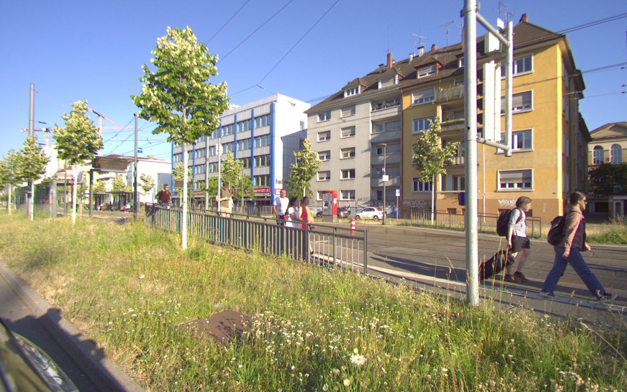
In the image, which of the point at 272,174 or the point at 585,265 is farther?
the point at 272,174

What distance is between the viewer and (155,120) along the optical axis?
7.10 m

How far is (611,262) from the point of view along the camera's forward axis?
27.7 feet

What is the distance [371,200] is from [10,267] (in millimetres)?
38899

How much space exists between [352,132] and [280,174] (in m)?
16.2

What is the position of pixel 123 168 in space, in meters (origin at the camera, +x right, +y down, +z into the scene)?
(-10.71, -1.53, 18.85)

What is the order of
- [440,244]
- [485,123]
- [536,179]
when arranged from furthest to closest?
[485,123]
[536,179]
[440,244]

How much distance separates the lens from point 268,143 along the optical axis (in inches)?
2396

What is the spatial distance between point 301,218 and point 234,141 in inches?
2205

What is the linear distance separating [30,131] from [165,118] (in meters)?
24.0

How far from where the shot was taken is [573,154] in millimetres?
34202

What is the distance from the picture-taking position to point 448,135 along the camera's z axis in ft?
110

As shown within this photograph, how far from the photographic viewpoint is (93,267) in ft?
22.7

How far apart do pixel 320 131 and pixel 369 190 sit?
1177 cm

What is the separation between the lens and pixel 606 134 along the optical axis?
78191 millimetres

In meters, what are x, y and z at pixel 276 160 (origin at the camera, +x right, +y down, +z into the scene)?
(-6.14, -5.66, 55.20)

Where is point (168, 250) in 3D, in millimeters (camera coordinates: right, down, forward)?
(-3602, 1333, 8337)

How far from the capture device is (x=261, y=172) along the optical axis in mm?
56381

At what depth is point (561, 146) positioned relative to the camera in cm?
2940

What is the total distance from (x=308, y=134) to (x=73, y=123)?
122ft

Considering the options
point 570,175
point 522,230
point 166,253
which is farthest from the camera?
point 570,175

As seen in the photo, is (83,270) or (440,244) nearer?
(83,270)

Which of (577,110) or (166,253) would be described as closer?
(166,253)
